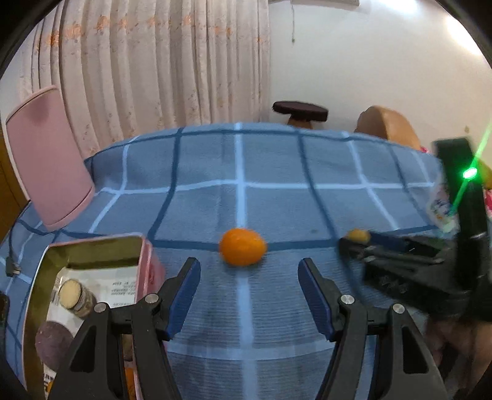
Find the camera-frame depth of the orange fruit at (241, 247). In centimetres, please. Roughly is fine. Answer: It's roughly 16 centimetres from the lens.
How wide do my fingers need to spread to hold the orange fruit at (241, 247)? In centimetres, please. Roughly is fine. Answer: It measures about 4 centimetres.
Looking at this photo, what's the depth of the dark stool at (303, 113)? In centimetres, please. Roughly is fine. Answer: About 169 centimetres from the camera.
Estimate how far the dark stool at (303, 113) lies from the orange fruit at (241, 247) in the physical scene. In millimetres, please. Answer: 1937 millimetres
